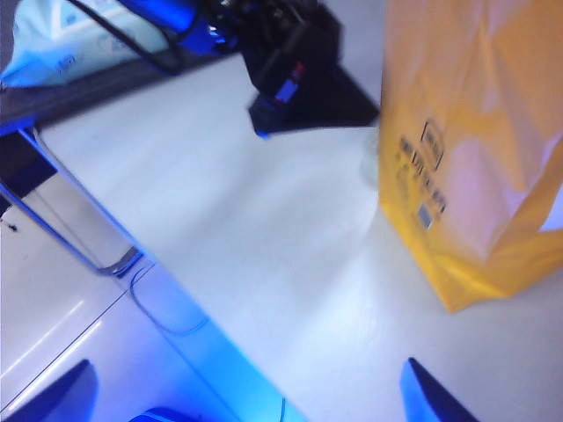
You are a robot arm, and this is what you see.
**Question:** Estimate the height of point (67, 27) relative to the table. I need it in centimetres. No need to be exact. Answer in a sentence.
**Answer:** Its height is 7 cm.

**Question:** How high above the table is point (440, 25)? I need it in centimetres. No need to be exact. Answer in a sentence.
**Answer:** It's 17 cm up.

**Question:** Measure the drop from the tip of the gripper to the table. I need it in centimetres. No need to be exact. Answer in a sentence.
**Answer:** The drop is 17 cm.

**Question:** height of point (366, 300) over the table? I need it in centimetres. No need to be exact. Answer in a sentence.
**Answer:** Its height is 0 cm.

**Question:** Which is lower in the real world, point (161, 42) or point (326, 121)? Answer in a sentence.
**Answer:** Point (161, 42) is lower.

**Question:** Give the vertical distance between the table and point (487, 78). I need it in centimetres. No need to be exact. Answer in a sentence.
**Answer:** Its height is 17 cm.

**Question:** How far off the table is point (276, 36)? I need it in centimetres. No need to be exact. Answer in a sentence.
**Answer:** It's 16 cm up.

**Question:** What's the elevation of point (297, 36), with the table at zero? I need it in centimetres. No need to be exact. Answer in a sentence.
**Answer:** It's 17 cm up.

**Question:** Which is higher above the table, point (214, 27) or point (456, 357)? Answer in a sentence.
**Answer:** It's point (214, 27).

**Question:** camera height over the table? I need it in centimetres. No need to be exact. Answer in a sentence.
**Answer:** It's 27 cm up.

